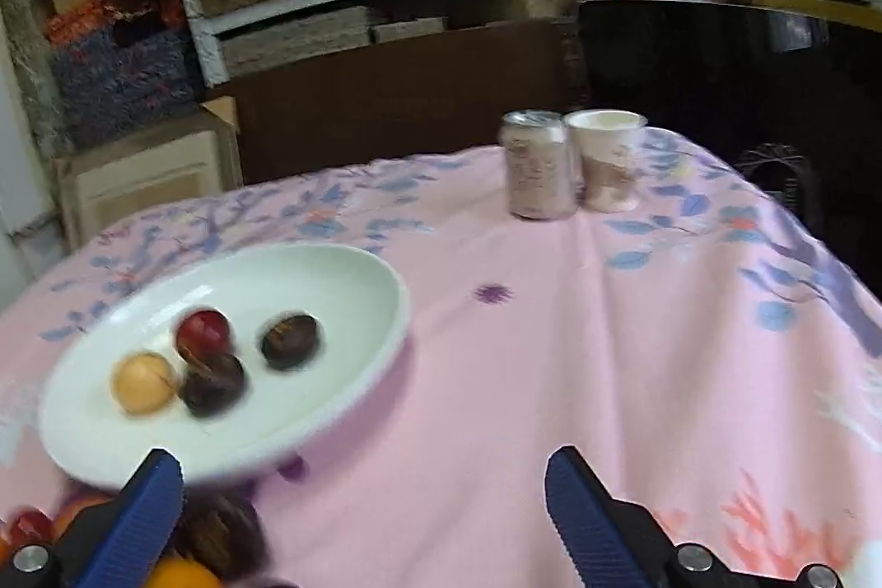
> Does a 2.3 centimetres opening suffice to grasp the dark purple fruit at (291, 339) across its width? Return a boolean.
false
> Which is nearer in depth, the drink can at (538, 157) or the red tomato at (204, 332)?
The red tomato is nearer the lens.
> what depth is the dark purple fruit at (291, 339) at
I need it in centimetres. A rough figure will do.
Somewhere near 31 centimetres.
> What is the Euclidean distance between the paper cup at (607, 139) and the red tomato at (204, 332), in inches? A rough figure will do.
About 14 inches apart.
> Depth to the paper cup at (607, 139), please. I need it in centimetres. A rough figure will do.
Somewhere near 38 centimetres.
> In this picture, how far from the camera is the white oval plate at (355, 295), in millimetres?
Depth: 359 millimetres.
